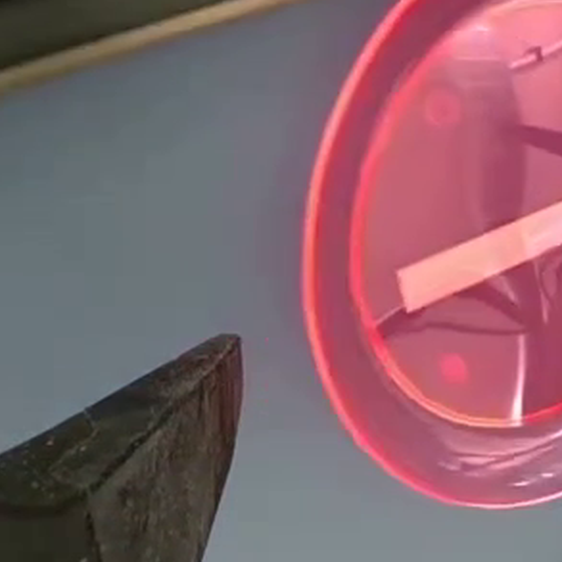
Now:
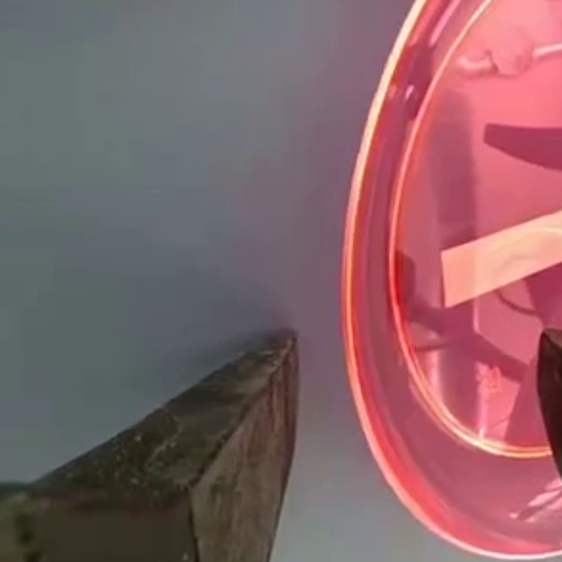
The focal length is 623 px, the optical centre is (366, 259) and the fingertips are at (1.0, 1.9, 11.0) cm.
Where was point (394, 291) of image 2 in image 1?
[359, 300]
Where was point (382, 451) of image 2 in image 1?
[357, 429]
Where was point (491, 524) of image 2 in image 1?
[466, 482]
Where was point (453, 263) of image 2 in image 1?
[410, 276]
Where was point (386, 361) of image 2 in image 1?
[353, 357]
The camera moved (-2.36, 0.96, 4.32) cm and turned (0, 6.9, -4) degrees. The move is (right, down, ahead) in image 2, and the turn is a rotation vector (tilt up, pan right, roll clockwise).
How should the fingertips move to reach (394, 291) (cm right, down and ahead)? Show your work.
In image 1: (359, 300)
Lens distortion: small
With the camera's turn undone = (359, 300) rotated by (0, -6.9, 4) degrees = (281, 297)
Disparity in x = 281 − 394 = -113 px
Pixels from centre = 281 − 366 = -85 px
Depth = (focal length × move right − pixels from centre × move ahead) ÷ disparity = (623 × (-2.36) − (-85) × 4.32) ÷ (-113) = (-1470.28 − (-367.2)) ÷ (-113) = -1103.08 ÷ (-113) = 9.8 cm
Right of the camera = (x − centre x) × depth ÷ focal length = (394 − 366) × 9.8 ÷ 623 = 0.4 cm
Down from the camera = (y − centre y) × depth ÷ focal length = (291 − 259) × 9.8 ÷ 623 = 0.5 cm
Offset = (right, down, depth) − fingertips = (0.4, 0.5, 9.8) − (1.0, 1.9, 11.0) = (-0.6, -1.4, -1.2) cm
Between the fingers? maybe
